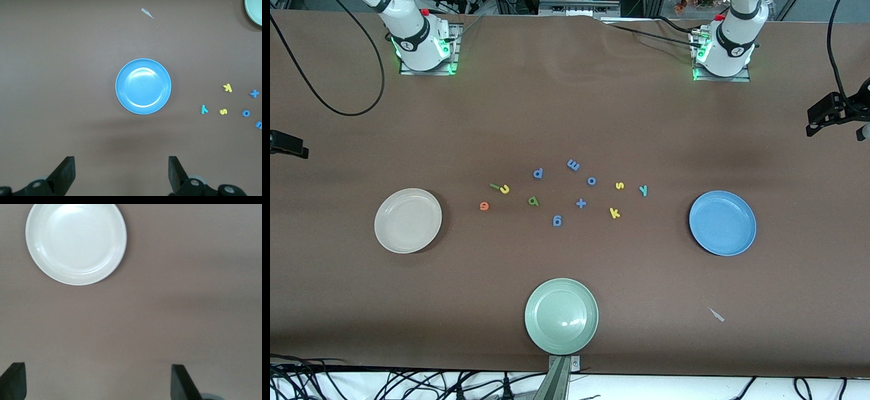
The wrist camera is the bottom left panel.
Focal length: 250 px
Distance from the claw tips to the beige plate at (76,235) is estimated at 38.0 cm.
